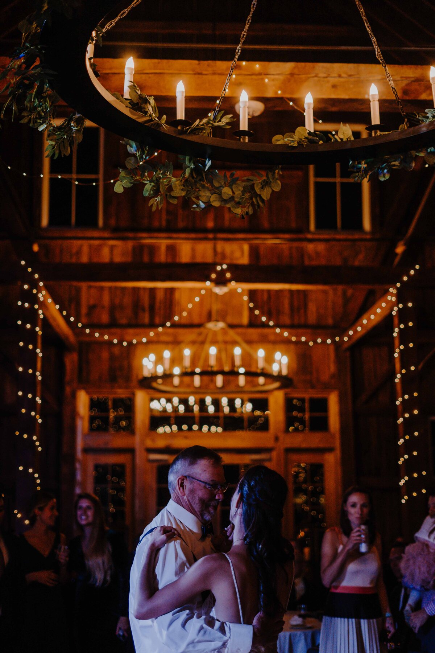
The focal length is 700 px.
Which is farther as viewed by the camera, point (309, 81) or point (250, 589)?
point (309, 81)

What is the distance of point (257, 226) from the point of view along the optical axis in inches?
396

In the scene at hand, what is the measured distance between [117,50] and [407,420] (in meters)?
4.94

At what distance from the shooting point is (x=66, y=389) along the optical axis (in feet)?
34.2

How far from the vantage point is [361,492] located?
423 centimetres

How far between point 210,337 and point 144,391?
4.21ft

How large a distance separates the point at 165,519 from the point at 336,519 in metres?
8.47

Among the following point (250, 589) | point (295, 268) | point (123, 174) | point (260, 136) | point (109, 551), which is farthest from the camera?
point (260, 136)

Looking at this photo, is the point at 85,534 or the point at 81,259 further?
the point at 81,259

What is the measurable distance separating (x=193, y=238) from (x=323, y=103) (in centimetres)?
465

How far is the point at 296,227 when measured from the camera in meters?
10.1

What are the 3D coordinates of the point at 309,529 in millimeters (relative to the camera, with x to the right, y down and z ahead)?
(1354, 2970, 10281)

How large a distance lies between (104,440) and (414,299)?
498 cm

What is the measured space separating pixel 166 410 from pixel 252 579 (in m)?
8.50

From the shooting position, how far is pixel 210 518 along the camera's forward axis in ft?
7.77

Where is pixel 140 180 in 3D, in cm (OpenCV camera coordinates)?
(-29, -54, 261)

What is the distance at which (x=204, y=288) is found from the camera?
9430 millimetres

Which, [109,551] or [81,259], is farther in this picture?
[81,259]

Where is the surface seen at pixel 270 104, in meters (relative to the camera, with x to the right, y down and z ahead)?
(0.42, -1.75, 5.52)

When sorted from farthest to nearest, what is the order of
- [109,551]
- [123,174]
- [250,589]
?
[109,551] > [123,174] > [250,589]

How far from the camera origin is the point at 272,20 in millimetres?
5734

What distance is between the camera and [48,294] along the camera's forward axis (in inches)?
335

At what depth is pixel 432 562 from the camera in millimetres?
4211
